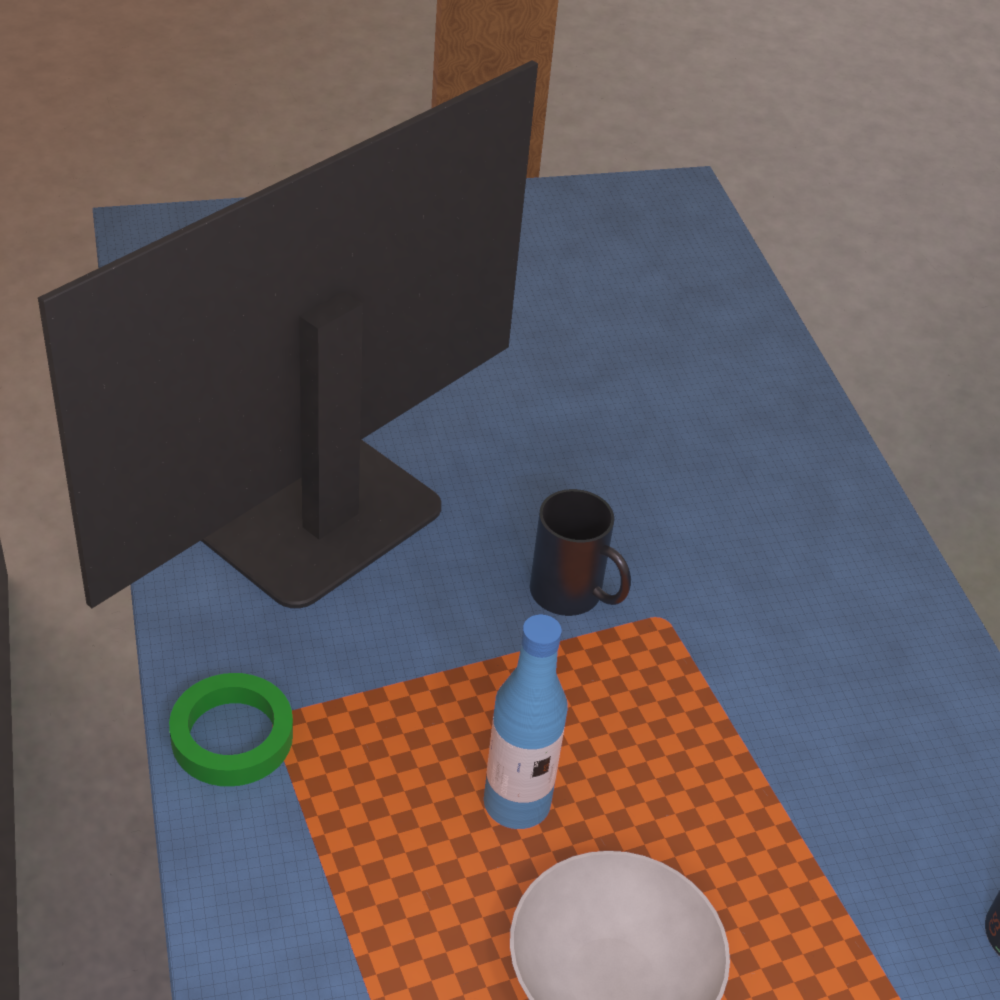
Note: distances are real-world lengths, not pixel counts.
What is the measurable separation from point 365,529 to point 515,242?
334mm

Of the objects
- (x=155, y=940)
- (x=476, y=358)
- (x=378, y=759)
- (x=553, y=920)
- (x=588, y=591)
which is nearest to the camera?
(x=553, y=920)

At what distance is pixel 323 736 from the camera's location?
4.669 feet

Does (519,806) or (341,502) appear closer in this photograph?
(519,806)

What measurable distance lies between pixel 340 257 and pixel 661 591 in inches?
18.48

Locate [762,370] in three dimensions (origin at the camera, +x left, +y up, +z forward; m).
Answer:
(-0.310, 0.153, 1.854)

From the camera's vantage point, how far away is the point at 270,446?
58.47 inches

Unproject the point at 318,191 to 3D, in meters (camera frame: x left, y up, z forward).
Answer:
(0.155, 0.264, 1.342)

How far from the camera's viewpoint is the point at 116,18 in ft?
12.011

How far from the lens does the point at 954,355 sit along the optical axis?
2987 mm

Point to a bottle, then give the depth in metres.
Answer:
(527,731), 1.272 metres

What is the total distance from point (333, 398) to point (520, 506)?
0.276m

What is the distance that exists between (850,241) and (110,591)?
2199 mm

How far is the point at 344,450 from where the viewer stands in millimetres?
1535

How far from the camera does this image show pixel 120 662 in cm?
230.3

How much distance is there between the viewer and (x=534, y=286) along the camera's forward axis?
1.937 meters

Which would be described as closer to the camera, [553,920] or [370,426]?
[553,920]

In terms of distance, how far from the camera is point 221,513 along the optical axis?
1483 millimetres
